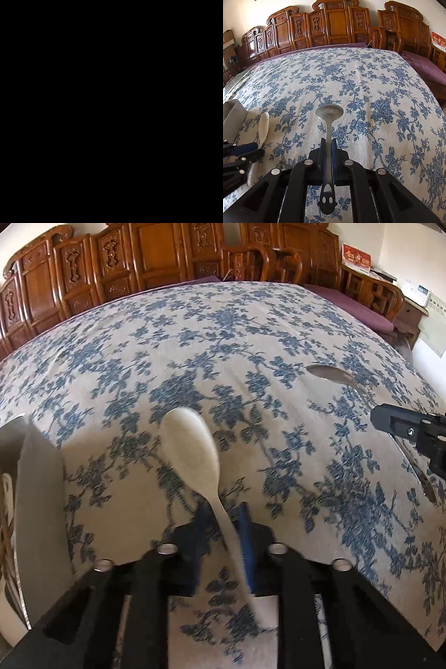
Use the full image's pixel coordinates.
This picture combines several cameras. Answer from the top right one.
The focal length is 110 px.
Estimate how far from the lens the blue-flowered tablecloth located at x=363, y=82 is. Measure in cm.
26.0

Looking at this photo, what's the depth of the surface at x=384, y=171? Measure in cm.
6.6

The surface at x=258, y=159 — depth? Measure in cm.
14.2

ok so the surface at x=389, y=40 and the grey metal spoon located at x=330, y=113, which one is further away from the camera in this shot
surface at x=389, y=40

Quick one: the surface at x=367, y=133 or the surface at x=380, y=110, which is farther out from the camera?
surface at x=380, y=110

